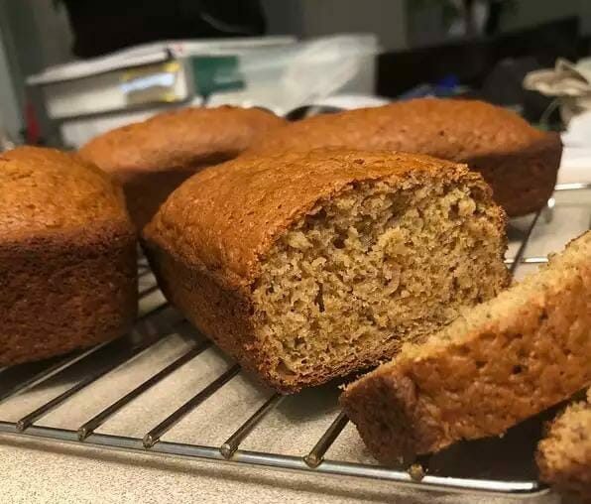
### how wide the banana bread loaf located at <325, 257> is (cm)?
6.7 centimetres

